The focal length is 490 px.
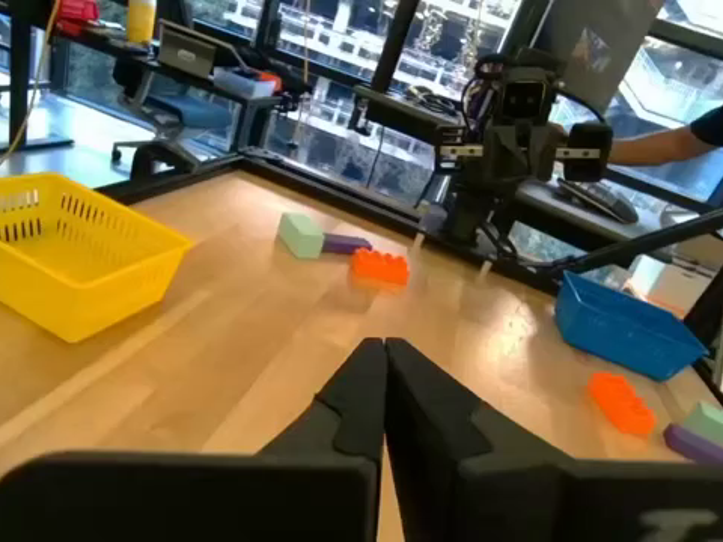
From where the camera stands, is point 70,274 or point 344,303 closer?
point 70,274

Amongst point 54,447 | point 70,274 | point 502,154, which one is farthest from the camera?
point 502,154

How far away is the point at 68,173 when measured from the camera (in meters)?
2.671

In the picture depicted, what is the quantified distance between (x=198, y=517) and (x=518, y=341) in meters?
0.583

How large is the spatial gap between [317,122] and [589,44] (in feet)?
8.420

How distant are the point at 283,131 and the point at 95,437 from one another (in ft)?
11.348

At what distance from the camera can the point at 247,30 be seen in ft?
11.206

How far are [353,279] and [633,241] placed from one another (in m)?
0.436

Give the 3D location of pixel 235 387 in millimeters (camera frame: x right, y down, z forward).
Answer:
(-91, 84, 345)

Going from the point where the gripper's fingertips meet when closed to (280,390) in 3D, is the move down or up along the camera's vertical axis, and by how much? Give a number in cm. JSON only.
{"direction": "down", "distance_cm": 6.9}

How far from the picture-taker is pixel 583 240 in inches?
42.12

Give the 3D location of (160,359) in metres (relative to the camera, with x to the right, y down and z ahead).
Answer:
(-0.145, 0.064, 0.344)

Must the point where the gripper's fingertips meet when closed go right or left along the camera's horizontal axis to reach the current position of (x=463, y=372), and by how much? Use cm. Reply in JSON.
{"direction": "right", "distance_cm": 9.2}

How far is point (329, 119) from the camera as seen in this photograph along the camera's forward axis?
136.58 inches

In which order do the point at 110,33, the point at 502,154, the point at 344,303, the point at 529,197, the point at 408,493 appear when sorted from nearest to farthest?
the point at 408,493, the point at 344,303, the point at 502,154, the point at 529,197, the point at 110,33

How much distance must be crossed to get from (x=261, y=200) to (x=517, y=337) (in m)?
0.393

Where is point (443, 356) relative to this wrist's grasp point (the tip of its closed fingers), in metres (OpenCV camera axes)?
(0.076, 0.065, 0.379)

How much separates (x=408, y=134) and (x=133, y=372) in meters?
1.010

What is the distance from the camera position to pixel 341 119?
345.4 cm

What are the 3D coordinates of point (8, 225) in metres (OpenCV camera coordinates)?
(-0.290, -0.038, 0.383)

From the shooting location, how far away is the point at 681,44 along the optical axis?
10.475ft

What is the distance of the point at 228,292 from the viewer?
17.87 inches

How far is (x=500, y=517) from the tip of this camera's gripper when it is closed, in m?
0.065

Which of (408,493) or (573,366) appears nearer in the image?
(408,493)

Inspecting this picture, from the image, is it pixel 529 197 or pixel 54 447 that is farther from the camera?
pixel 529 197

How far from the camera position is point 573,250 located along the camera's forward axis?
3.733 ft

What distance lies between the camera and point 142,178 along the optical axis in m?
0.585
